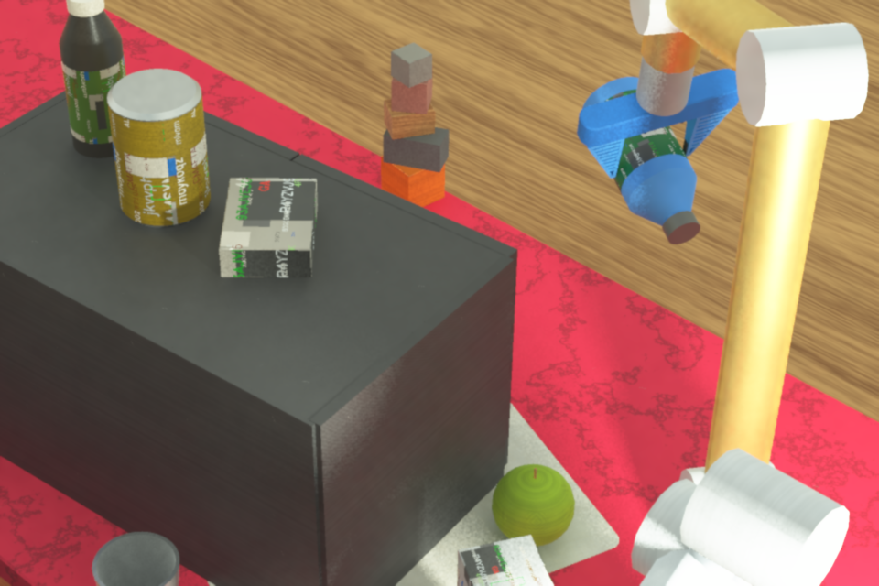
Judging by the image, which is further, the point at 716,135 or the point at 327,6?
the point at 327,6

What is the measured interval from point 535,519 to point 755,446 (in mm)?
211

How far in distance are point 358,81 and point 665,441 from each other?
1751 millimetres

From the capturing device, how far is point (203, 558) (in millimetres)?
1449

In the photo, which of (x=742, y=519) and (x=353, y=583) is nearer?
(x=742, y=519)

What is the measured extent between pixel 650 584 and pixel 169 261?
51.2 cm

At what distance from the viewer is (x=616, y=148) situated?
1502mm

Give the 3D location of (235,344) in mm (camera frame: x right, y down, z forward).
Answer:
(-152, 39, 1327)

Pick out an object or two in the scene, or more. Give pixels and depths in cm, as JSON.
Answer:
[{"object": "bottle", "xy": [91, 74], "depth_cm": 146.5}, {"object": "box", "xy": [269, 228], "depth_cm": 139.3}]

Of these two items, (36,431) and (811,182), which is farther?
(36,431)

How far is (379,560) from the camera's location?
1.42 metres

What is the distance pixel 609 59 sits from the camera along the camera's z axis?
10.839 feet

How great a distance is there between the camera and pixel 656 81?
1.43 m

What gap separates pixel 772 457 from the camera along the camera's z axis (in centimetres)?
158.7

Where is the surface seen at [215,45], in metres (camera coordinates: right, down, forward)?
(-0.421, -0.465, 3.329)

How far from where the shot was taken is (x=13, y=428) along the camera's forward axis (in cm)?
153.6

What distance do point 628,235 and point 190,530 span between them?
1.55m

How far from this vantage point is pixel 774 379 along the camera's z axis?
1301 mm
